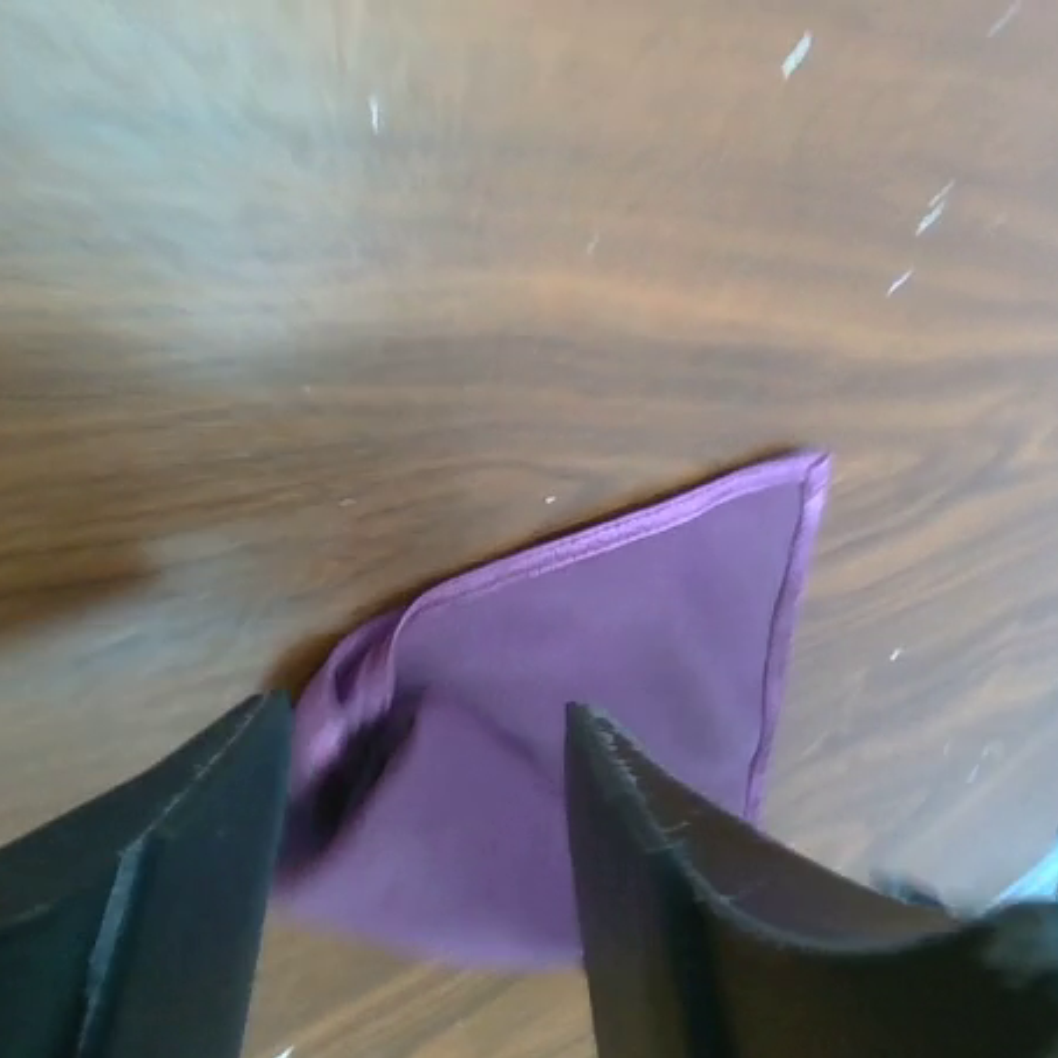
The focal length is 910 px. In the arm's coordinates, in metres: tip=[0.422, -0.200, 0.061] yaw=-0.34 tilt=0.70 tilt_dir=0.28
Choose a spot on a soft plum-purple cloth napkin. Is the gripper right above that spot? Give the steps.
Soft plum-purple cloth napkin: at (425, 849)
Where the gripper would land: (293, 596)
Gap right in the image ~ 0.020 m
Gap up in the image ~ -0.065 m
Image right, in the arm's axes = (cos(yaw), sin(yaw)) = (cos(-0.34), sin(-0.34)) = (0.943, -0.333)
Image up, in the arm's axes = (-sin(yaw), cos(yaw)) = (0.333, 0.943)
Move = gap right * image right + gap up * image up = 0.020 * (0.943, -0.333) + (-0.065) * (0.333, 0.943) = (-0.003, -0.068) m
New position = tip + move = (0.422, -0.200) + (-0.003, -0.068) = (0.419, -0.268) m
Length of the move = sqrt((-0.003)**2 + (-0.068)**2) = 0.068 m
Lined up (within 0.02 m)? 0.068 >= 0.02, so no
